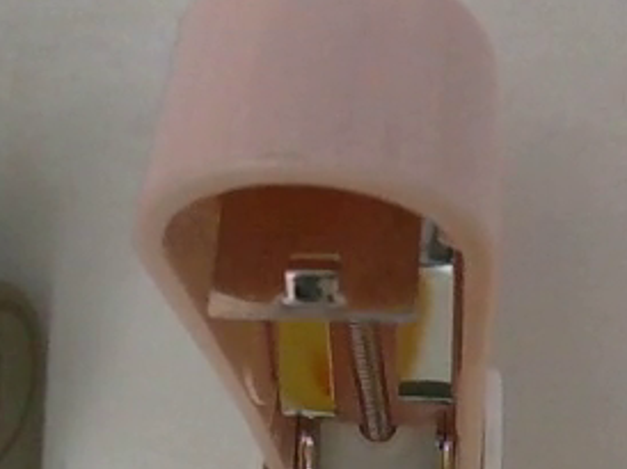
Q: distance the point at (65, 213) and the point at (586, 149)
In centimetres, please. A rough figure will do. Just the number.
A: 7
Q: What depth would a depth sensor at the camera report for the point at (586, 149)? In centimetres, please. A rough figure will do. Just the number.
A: 11
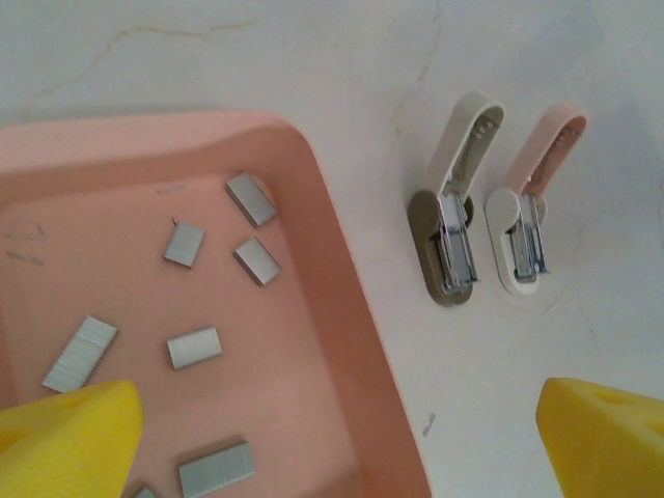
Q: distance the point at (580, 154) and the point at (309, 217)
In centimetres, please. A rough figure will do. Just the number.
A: 27
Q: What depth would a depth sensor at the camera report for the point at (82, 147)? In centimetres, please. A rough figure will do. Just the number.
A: 15
